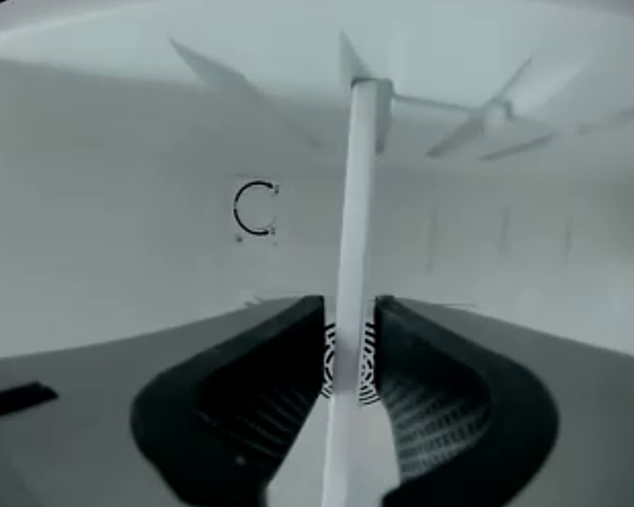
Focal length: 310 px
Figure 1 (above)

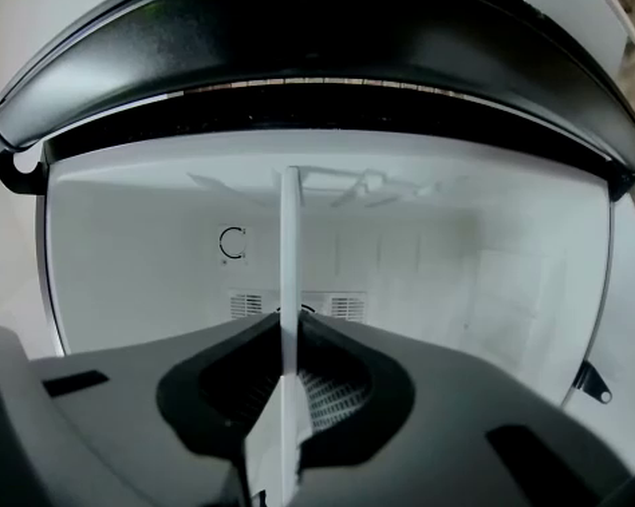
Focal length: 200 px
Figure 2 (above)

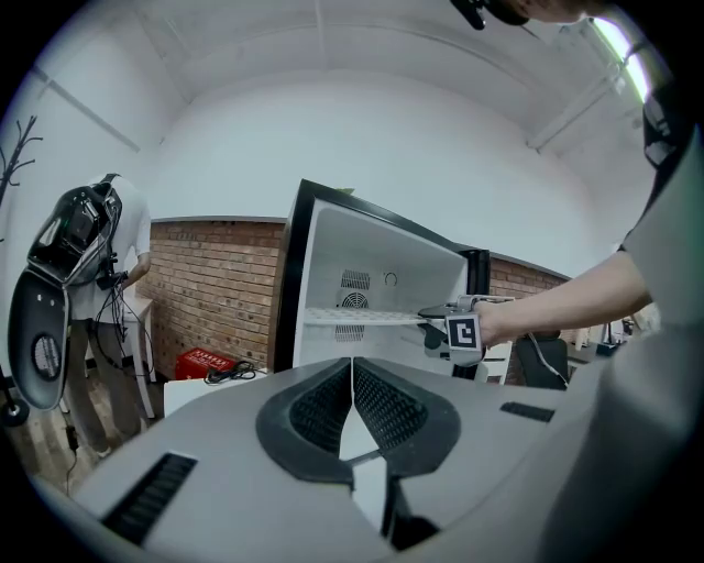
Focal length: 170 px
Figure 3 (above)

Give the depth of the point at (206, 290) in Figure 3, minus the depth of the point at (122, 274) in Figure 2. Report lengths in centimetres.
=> 69cm
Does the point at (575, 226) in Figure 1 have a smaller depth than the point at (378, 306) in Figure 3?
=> yes
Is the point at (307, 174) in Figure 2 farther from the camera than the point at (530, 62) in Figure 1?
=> yes
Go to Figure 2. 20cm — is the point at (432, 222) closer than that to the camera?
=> no
